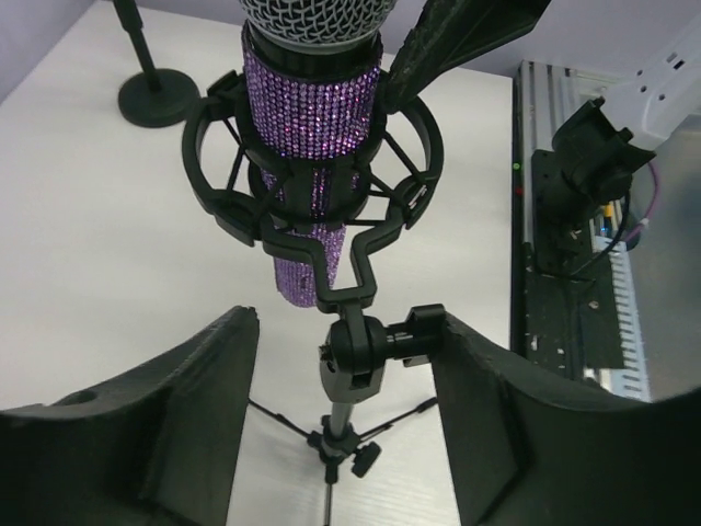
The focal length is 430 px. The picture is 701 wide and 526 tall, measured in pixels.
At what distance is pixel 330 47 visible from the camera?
0.110m

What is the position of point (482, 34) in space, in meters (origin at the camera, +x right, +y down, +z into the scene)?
(0.043, -0.075, 0.139)

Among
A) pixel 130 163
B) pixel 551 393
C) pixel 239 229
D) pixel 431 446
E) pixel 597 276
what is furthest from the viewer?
pixel 130 163

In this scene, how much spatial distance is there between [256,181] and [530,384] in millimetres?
126

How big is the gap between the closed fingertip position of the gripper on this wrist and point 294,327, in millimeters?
308

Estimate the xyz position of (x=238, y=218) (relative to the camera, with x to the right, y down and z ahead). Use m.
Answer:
(-0.038, -0.016, 0.144)

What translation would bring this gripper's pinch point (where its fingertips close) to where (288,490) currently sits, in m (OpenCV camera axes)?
(-0.052, 0.178, 0.224)

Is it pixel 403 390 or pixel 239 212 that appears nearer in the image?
pixel 239 212

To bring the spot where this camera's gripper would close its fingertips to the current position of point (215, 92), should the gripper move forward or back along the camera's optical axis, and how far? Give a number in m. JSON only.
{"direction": "forward", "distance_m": 0.022}

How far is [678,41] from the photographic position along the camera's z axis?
0.371 m

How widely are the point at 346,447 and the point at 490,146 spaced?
48.7cm

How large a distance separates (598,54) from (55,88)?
2.694ft

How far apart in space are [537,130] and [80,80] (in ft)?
2.180

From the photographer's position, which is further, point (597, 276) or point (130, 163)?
point (130, 163)

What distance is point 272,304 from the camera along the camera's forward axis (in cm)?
45.9

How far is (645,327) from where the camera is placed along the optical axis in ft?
1.565

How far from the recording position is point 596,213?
1.820 feet

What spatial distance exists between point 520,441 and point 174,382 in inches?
2.49

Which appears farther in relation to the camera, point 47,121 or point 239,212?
point 47,121

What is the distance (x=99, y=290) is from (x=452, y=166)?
45.3cm

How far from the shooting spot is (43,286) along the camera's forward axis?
17.73 inches

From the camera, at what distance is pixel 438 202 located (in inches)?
21.48

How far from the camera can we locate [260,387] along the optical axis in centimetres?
41.5

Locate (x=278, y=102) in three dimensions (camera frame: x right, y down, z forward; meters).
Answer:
(-0.021, -0.047, 0.125)

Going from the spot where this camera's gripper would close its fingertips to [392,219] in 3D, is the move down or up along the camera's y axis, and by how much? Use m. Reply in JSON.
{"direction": "up", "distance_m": 0.034}

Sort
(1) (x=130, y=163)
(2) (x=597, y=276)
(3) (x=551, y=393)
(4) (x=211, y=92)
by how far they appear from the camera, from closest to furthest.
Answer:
1. (3) (x=551, y=393)
2. (4) (x=211, y=92)
3. (2) (x=597, y=276)
4. (1) (x=130, y=163)

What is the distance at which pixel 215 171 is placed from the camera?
1.785ft
